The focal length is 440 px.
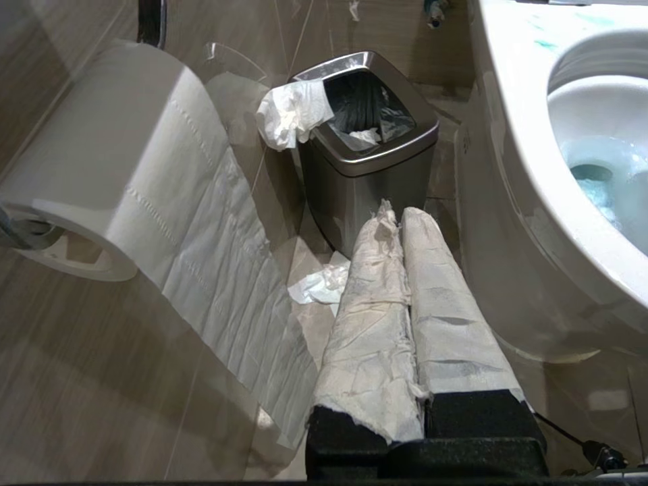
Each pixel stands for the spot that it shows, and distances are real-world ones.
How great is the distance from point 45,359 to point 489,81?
0.525 meters

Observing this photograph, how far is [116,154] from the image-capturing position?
0.207 metres

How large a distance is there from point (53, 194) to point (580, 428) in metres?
0.834

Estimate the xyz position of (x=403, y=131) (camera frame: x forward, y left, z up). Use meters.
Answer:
(0.715, -0.130, 0.183)

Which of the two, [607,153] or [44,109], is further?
[607,153]

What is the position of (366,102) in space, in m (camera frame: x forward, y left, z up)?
(0.777, -0.074, 0.247)

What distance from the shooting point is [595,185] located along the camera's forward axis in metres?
0.659

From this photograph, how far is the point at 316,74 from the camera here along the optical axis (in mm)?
719

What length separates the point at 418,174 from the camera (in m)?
0.699

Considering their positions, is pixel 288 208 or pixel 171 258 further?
pixel 288 208

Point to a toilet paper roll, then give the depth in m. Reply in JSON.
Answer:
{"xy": [125, 169], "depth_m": 0.207}

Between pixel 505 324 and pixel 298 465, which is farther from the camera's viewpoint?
pixel 505 324

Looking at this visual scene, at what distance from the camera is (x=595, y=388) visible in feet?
2.477

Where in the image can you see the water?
(591, 182)

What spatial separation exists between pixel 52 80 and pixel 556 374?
0.842 metres

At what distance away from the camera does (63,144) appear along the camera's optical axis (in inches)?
7.92

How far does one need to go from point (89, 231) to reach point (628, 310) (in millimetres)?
407

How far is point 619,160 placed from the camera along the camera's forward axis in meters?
0.636

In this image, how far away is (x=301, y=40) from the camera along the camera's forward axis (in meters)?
0.830
